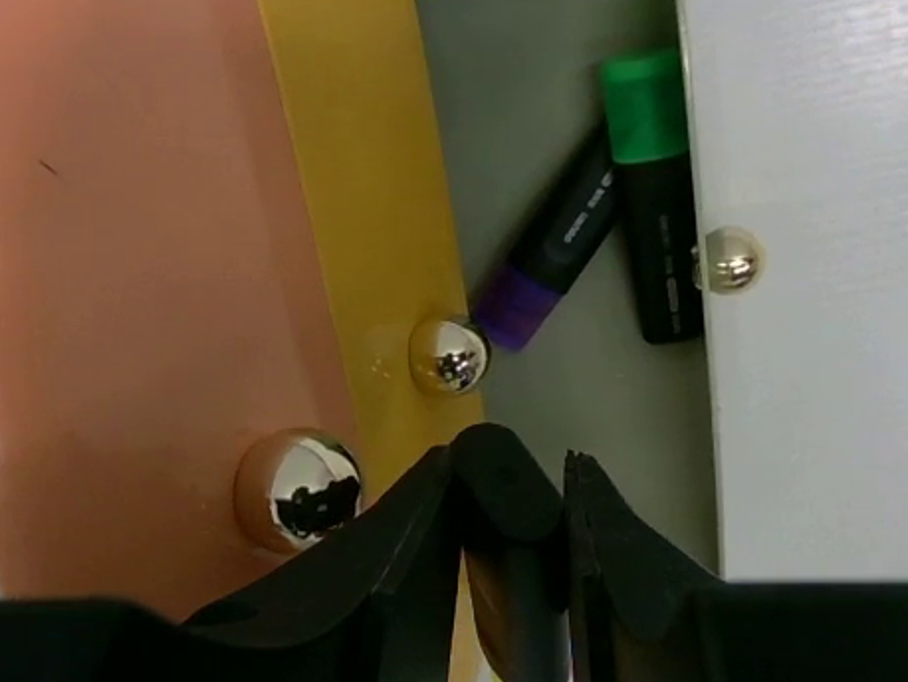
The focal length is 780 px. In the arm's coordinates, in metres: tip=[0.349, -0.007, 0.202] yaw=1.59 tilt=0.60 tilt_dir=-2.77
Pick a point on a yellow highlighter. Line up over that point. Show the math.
Yellow highlighter: pixel (522, 629)
Going straight down, the gripper lands at: (509, 466)
Error right in the picture ≈ 0.007 m
Error up in the picture ≈ -0.025 m
Picture right, in the arm's axes = (cos(yaw), sin(yaw)) = (cos(1.59), sin(1.59)) = (-0.019, 1.000)
Picture up, in the arm's axes = (-sin(yaw), cos(yaw)) = (-1.000, -0.019)
Move = error right · picture right + error up · picture up = 0.007 · (-0.019, 1.000) + (-0.025) · (-1.000, -0.019) = (0.025, 0.007) m
Goal = tip + move = (0.349, -0.007) + (0.025, 0.007) = (0.374, 0.000) m
Length of the move = √(0.025² + 0.007²) = 0.026 m
Lined up to begin with (within 0.02 m)? 0.026 ≥ 0.02, so no
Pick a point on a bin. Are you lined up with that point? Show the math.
Bin: pixel (500, 54)
Going straight down, the gripper lands at: (509, 466)
Error right in the picture ≈ -0.040 m
Error up in the picture ≈ 0.085 m
Picture right, in the arm's axes = (cos(yaw), sin(yaw)) = (cos(1.59), sin(1.59)) = (-0.019, 1.000)
Picture up, in the arm's axes = (-sin(yaw), cos(yaw)) = (-1.000, -0.019)
Move = error right · picture right + error up · picture up = -0.040 · (-0.019, 1.000) + 0.085 · (-1.000, -0.019) = (-0.084, -0.042) m
Goal = tip + move = (0.349, -0.007) + (-0.084, -0.042) = (0.265, -0.049) m
Length of the move = √((-0.084)² + (-0.042)²) = 0.094 m
Lined up (within 0.02 m)? 0.094 ≥ 0.02, so no
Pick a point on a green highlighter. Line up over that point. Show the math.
Green highlighter: pixel (655, 191)
Going straight down, the gripper lands at: (509, 466)
Error right in the picture ≈ 0.014 m
Error up in the picture ≈ 0.041 m
Picture right, in the arm's axes = (cos(yaw), sin(yaw)) = (cos(1.59), sin(1.59)) = (-0.019, 1.000)
Picture up, in the arm's axes = (-sin(yaw), cos(yaw)) = (-1.000, -0.019)
Move = error right · picture right + error up · picture up = 0.014 · (-0.019, 1.000) + 0.041 · (-1.000, -0.019) = (-0.041, 0.013) m
Goal = tip + move = (0.349, -0.007) + (-0.041, 0.013) = (0.308, 0.006) m
Length of the move = √((-0.041)² + 0.013²) = 0.043 m
Lined up to begin with (within 0.02 m)? 0.043 ≥ 0.02, so no
